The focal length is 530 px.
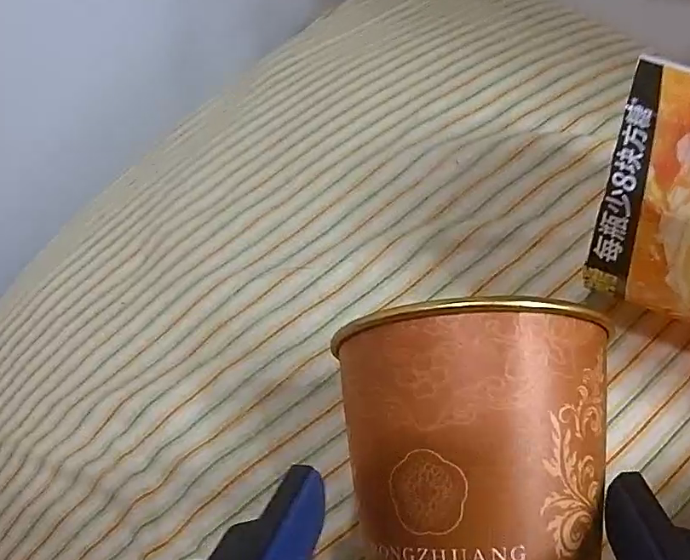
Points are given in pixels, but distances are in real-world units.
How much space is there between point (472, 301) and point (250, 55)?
12.30 inches

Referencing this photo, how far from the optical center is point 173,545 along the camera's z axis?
0.516 feet

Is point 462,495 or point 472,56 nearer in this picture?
point 462,495

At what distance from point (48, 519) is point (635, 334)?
0.24 m

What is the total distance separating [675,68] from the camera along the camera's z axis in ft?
0.37

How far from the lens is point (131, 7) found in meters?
0.27

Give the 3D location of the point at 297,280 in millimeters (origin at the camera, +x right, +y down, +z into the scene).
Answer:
(-18, 0, 198)

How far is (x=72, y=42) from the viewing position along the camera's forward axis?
0.27 meters

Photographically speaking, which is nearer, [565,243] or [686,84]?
[686,84]

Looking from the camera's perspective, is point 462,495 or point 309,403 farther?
point 309,403

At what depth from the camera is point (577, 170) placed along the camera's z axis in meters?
0.19

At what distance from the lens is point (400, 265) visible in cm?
18.9

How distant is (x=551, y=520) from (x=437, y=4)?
293 millimetres

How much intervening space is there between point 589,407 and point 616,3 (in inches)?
9.42

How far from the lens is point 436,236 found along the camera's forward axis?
191 mm

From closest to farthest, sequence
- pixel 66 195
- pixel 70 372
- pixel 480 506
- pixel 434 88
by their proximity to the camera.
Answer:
1. pixel 480 506
2. pixel 70 372
3. pixel 434 88
4. pixel 66 195

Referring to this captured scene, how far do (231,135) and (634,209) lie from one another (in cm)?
20.4

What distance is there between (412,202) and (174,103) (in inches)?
8.67

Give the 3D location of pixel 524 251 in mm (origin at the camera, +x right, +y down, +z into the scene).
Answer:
(63, -11, 179)

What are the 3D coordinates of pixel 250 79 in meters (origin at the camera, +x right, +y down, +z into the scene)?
(-0.059, -0.116, 0.287)

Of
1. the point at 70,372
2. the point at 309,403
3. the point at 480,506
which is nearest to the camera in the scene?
the point at 480,506

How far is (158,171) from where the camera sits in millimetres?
264

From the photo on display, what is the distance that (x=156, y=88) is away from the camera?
323mm
